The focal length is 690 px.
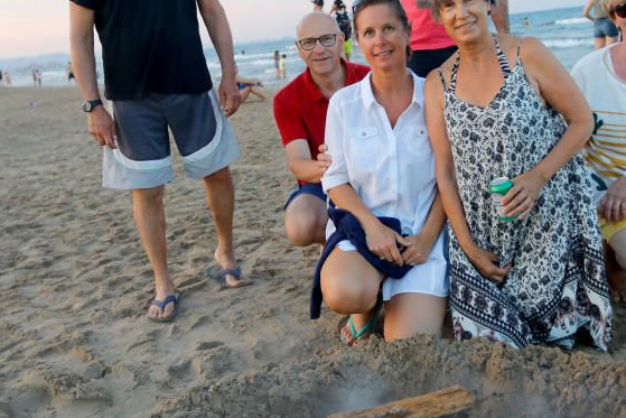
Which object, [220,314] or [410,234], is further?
[220,314]

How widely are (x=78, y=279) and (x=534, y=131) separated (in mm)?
3005

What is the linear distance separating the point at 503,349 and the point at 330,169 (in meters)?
1.07

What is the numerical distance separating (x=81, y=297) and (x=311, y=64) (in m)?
1.95

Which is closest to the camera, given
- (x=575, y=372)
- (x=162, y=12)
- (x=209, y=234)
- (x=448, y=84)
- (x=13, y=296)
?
(x=575, y=372)

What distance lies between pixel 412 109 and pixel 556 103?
0.59m

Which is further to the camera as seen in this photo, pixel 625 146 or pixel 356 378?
pixel 625 146

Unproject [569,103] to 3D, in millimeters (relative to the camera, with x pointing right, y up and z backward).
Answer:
(1003, 410, -2608)

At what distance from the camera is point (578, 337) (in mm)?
2801

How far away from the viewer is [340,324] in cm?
331

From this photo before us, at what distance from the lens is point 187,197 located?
646 cm

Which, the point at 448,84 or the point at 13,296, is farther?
the point at 13,296

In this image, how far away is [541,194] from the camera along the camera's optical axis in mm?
2660

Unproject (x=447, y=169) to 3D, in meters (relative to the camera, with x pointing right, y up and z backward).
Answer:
(0.54, 0.16, -2.76)

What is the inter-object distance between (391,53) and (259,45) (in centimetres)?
7050

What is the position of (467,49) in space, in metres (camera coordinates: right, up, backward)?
(0.60, 0.62, -2.62)

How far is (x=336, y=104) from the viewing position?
2.95m

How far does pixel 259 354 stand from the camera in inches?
123

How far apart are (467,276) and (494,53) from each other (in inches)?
35.1

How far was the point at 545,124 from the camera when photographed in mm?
2643

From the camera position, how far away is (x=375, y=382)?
2.36 m

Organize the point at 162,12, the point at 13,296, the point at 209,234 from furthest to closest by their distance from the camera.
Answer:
the point at 209,234 → the point at 13,296 → the point at 162,12

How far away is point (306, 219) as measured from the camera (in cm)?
332
